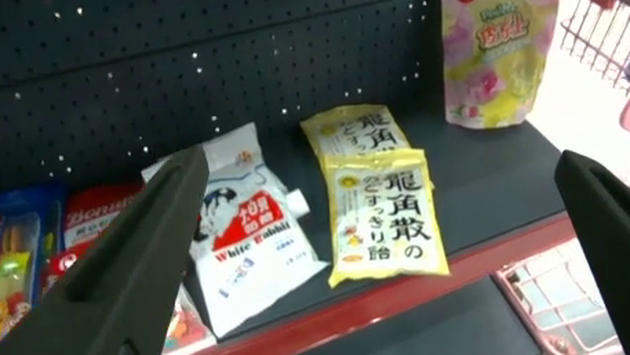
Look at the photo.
**Compare the depth of the point at <135, 49> and the point at <360, 107>; which is closer to the camera? Tell me briefly.**
That would be the point at <135, 49>.

**i need the depth for the point at <371, 212>
Tell me briefly.**
The depth is 53.0 centimetres.

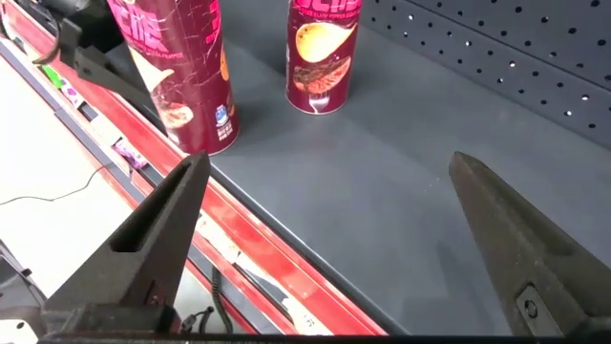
**Compare the depth of the point at <539, 305> and the point at <454, 237>; which is closer to the camera? Tell me briefly.**
That would be the point at <539, 305>.

**i need the depth for the point at <589, 143>
Tell me briefly.**
The depth is 32.5 centimetres.

